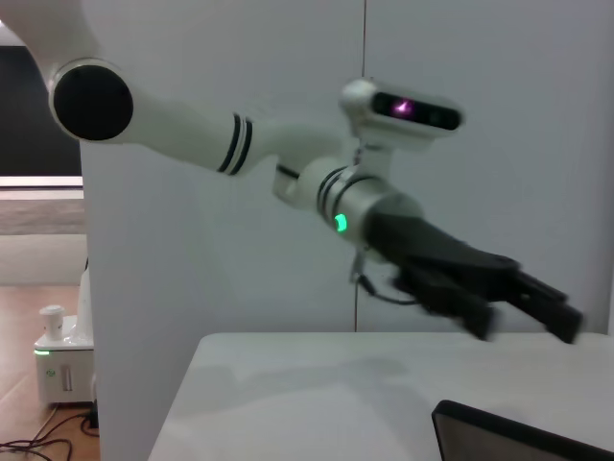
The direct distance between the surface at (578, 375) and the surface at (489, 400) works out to 6.0 inches.
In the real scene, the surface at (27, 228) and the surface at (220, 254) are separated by 160.9 inches, point to point.
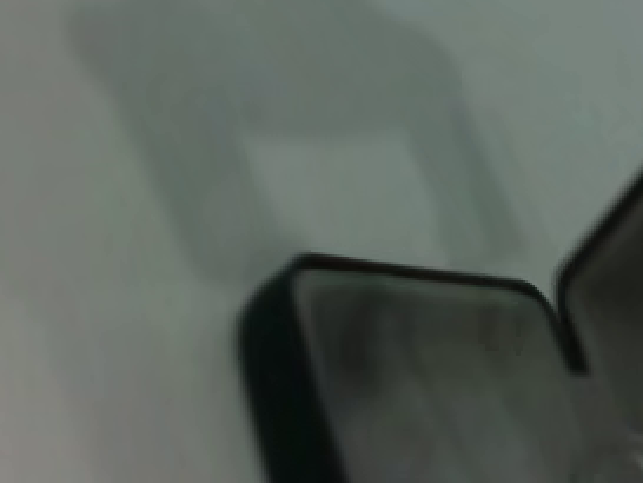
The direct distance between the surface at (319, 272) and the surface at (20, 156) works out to 2.1 inches.
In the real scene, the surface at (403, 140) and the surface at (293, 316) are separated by 2.9 inches, point to point.
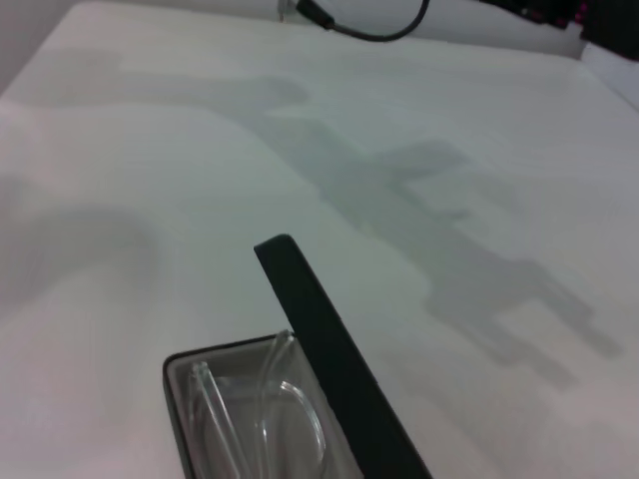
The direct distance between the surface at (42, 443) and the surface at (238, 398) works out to 3.3 inches.
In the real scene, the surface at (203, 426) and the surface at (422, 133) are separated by 13.9 inches, point to point.
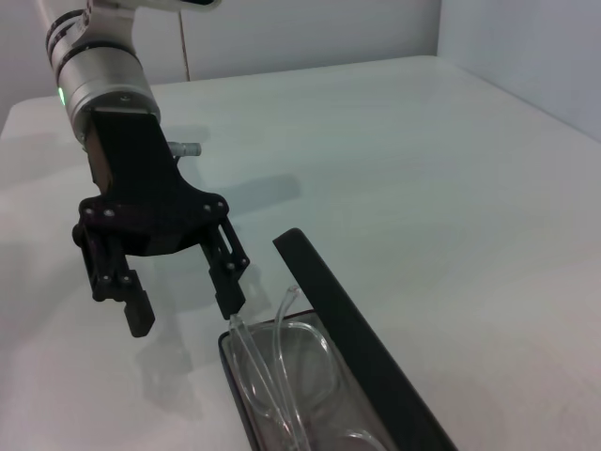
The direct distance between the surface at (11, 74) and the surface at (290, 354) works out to 23.5 inches.
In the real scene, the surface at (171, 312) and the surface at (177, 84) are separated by 18.2 inches, point to point.
